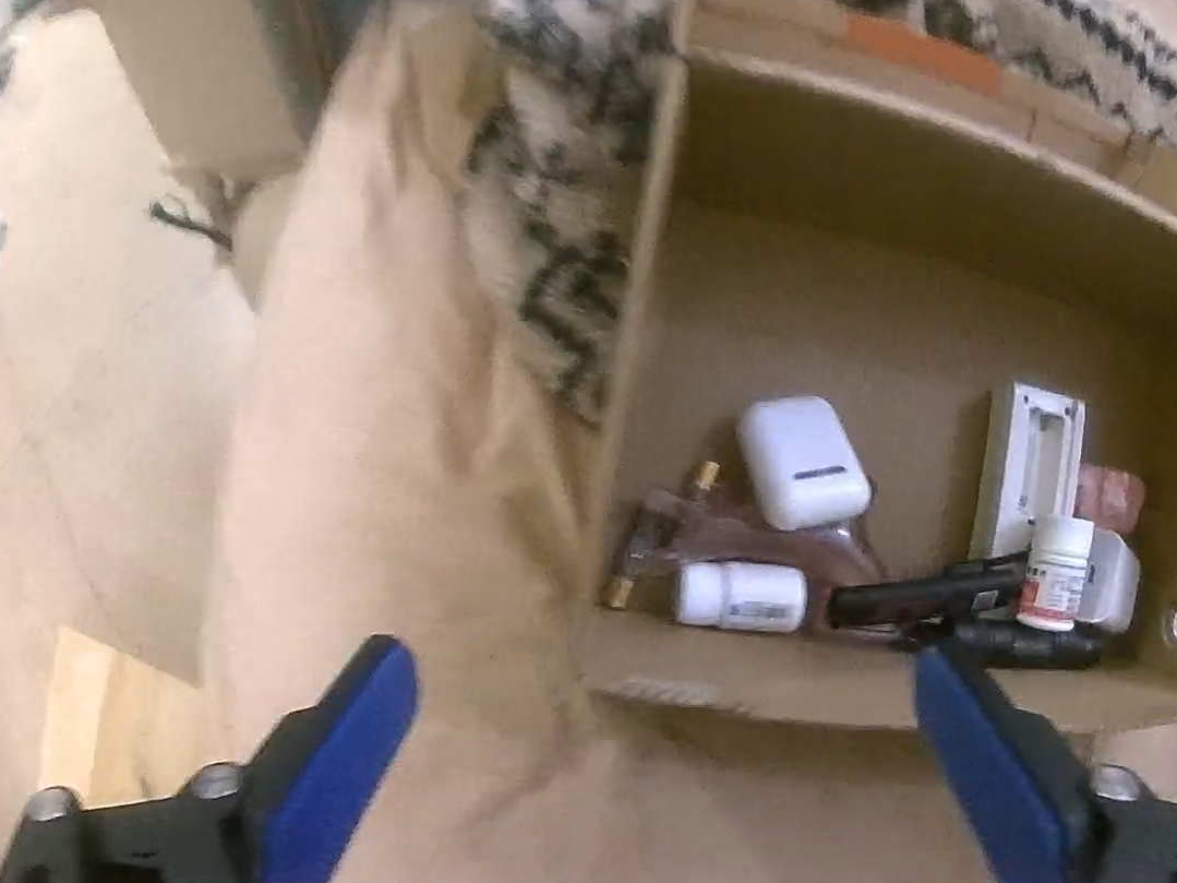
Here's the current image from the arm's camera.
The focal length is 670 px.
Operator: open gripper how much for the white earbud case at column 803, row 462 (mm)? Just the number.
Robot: 43
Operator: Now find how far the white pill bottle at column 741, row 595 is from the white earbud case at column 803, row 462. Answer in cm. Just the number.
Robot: 5.6
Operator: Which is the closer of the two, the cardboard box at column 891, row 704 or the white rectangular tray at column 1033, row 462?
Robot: cardboard box
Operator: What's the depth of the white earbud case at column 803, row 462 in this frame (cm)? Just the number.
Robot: 24.9
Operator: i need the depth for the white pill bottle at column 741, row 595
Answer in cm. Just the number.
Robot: 25.2
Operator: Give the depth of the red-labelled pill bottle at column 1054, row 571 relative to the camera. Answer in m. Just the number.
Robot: 0.242
